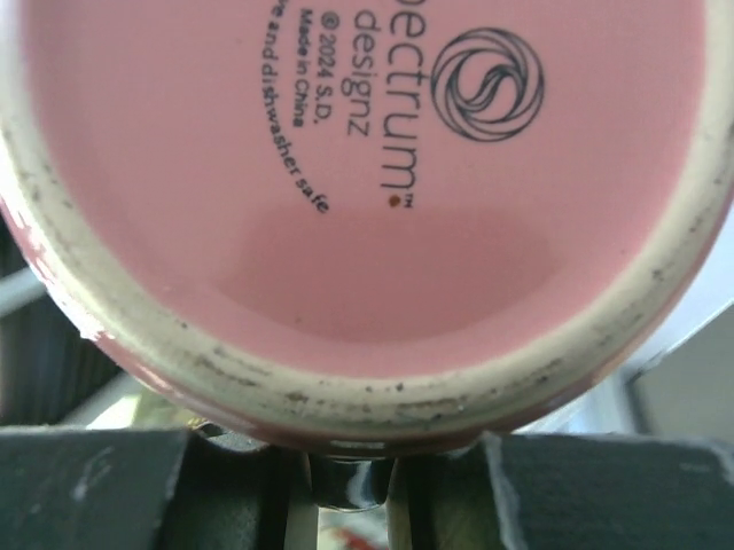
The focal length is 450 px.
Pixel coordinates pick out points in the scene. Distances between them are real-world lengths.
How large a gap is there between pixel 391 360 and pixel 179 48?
51mm

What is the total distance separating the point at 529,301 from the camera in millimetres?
61

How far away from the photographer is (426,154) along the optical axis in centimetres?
6.1

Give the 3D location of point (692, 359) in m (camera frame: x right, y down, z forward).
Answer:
(0.465, 0.115, 0.635)

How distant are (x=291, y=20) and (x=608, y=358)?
0.209 feet

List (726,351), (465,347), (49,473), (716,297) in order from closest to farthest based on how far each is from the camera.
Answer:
(49,473) < (465,347) < (726,351) < (716,297)

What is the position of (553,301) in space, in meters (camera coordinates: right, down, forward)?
(0.026, 0.003, 0.061)

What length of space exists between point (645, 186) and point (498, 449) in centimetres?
4.6

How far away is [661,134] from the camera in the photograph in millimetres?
64

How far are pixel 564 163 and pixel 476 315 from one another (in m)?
0.025

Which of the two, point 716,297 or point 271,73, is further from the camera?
point 716,297

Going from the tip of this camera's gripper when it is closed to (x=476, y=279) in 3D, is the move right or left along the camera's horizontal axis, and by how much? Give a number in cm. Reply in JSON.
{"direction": "right", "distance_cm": 1.8}

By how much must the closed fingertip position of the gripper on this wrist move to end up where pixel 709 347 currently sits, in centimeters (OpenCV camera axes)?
(48.1, 7.6, 47.0)

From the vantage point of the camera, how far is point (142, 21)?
2.37 inches

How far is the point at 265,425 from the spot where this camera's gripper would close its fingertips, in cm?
9.0

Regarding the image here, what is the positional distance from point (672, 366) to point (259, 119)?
0.781 metres

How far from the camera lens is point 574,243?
6.2 centimetres

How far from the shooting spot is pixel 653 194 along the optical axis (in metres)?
0.062

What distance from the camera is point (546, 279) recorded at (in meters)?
0.061

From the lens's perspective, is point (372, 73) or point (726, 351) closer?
point (372, 73)

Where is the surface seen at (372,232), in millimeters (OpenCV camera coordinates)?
(1, -6, 60)

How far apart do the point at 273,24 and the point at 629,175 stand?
5.4 cm

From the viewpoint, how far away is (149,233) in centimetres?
5.9

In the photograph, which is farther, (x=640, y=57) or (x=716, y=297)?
(x=716, y=297)

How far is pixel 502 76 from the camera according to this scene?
63 mm

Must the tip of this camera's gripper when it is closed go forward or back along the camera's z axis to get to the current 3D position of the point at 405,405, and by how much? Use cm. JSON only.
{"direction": "back", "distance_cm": 8.9}

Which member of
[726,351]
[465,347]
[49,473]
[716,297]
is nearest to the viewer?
[49,473]
